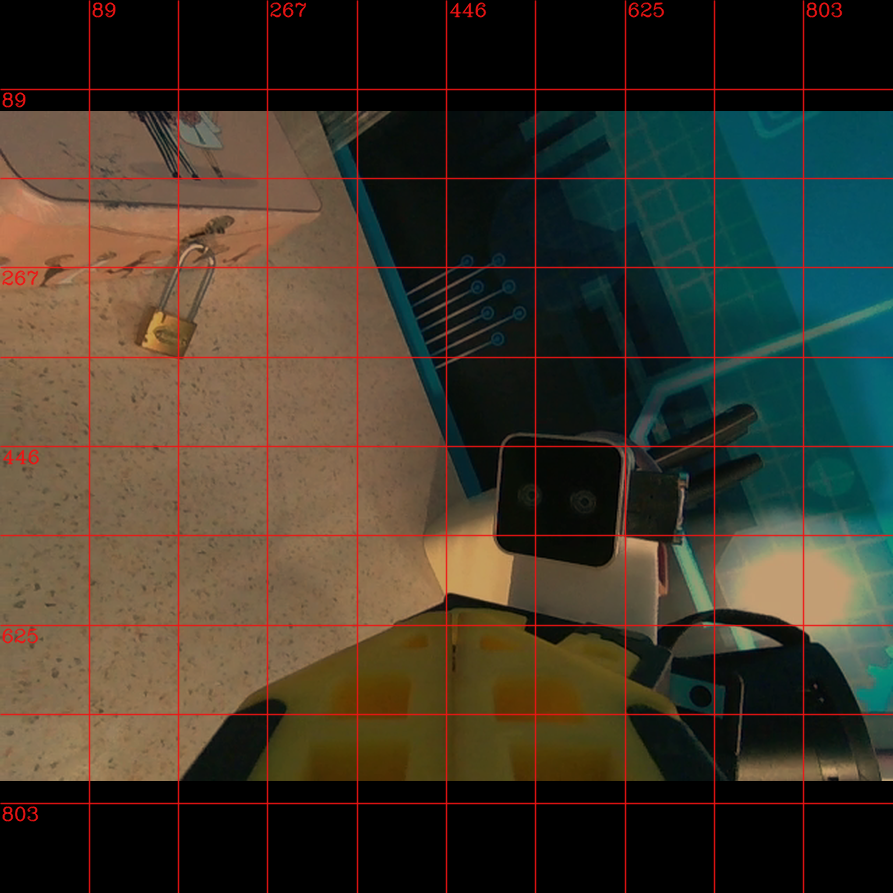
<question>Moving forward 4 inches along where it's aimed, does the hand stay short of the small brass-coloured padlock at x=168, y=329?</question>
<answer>Yes</answer>
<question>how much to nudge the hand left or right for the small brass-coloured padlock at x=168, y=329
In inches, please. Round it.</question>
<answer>Left 7 inches</answer>
